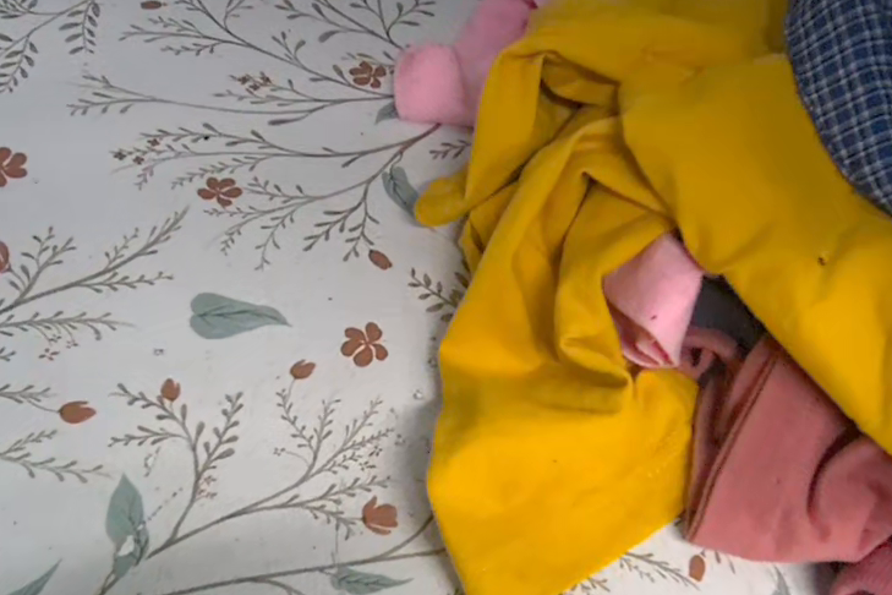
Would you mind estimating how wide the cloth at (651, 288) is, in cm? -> Approximately 2.7 centimeters.
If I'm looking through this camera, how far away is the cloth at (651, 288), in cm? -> About 25.7 centimeters.
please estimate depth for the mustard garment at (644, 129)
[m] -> Roughly 0.240 meters.
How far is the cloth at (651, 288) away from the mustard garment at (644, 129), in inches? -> roughly 1.8 inches
